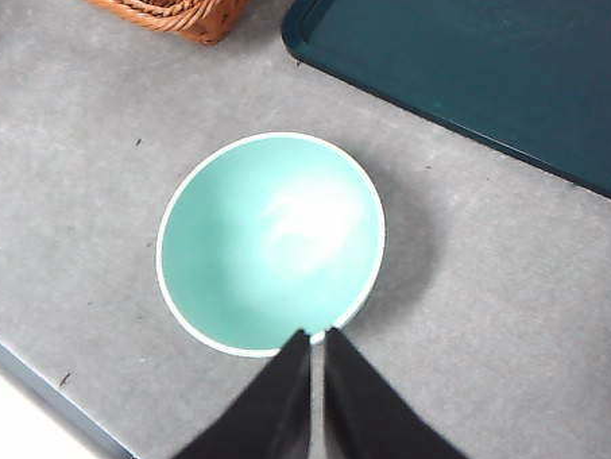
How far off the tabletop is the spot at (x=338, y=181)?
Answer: 33 millimetres
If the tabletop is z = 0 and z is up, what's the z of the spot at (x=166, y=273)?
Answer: 53 millimetres
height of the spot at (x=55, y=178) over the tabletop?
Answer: 0 millimetres
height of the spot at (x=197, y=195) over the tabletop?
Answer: 48 millimetres
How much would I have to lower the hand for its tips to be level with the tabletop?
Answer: 211 millimetres
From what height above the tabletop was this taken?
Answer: 333 millimetres
